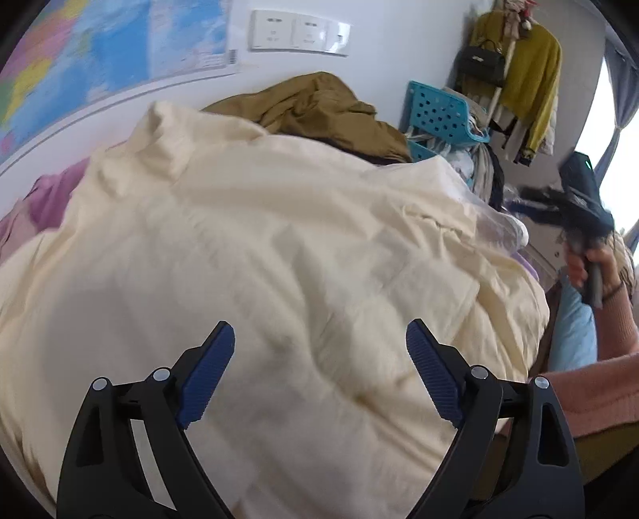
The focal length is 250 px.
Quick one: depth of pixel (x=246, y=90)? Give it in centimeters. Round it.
about 33 cm
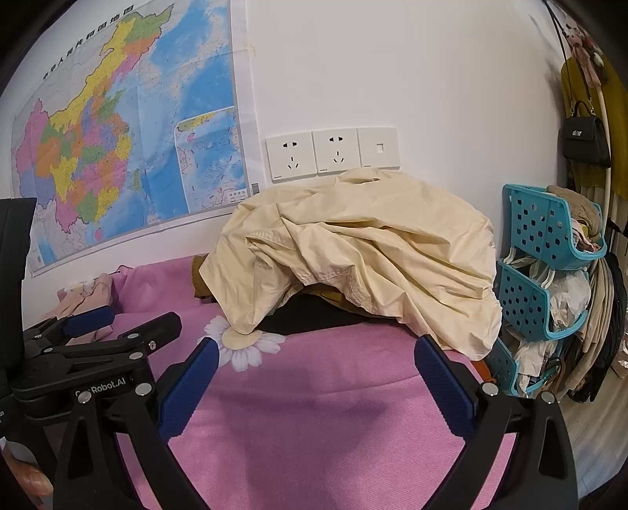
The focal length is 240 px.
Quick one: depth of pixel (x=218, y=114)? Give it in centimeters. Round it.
about 38 cm
